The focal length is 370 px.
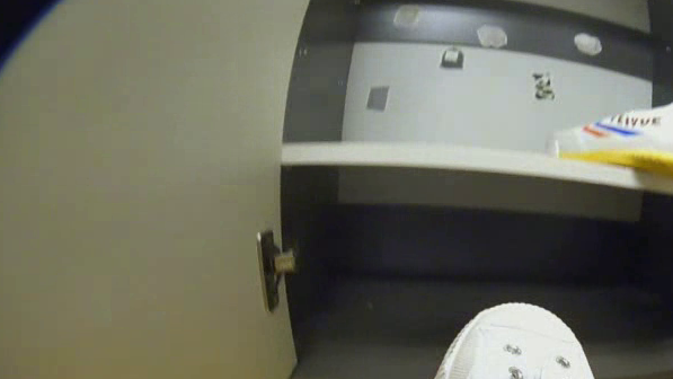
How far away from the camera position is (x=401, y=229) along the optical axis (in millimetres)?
531

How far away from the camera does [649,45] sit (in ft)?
1.299

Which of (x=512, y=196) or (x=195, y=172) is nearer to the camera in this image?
(x=195, y=172)

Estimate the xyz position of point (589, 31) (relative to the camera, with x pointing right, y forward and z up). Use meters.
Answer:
(0.350, 0.427, 0.321)

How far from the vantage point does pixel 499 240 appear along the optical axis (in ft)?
1.621

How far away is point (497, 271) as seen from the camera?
1.622ft

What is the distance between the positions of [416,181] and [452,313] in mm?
231

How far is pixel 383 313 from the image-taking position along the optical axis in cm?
38.5

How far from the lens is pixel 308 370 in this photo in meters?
0.272

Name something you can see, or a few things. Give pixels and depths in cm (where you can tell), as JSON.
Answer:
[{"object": "white shoe", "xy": [529, 378]}, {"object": "open shoe cabinet", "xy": [337, 86], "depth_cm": 47.8}]

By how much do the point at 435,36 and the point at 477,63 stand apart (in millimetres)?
79

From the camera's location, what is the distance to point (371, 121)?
20.47 inches

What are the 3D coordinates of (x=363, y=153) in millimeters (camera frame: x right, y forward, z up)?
(18, 259, 29)

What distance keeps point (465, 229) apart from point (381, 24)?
0.385 metres

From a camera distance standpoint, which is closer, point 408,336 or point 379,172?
point 408,336

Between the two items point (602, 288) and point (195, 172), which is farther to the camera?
point (602, 288)

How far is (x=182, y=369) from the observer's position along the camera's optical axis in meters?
0.150

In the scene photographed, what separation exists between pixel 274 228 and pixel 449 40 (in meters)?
0.409
